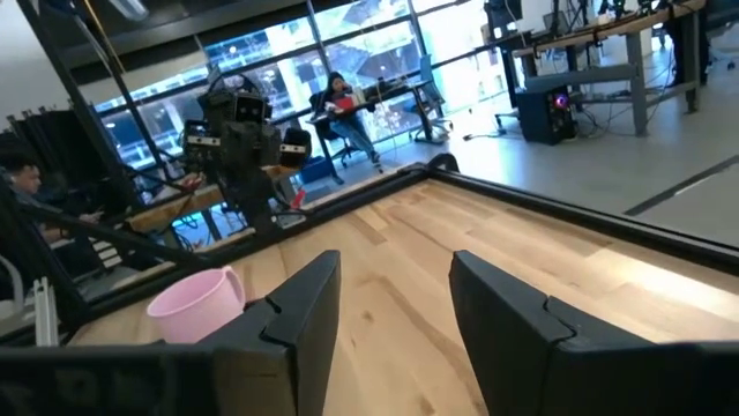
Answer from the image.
(1) How far is the point at x=562, y=97 from me, looking through this camera? Give it in cm.
Solution: 341 centimeters
(2) I want to know how far the point at x=706, y=131 is from the camera. Give it in cm.
Solution: 270 centimeters
(3) what is distance of the point at x=146, y=105 to the camera
Give it in cm.
Solution: 416 centimeters
(4) Checking: how far is the point at x=372, y=166 from my camera right now? Give it in cm.
Solution: 439 centimeters
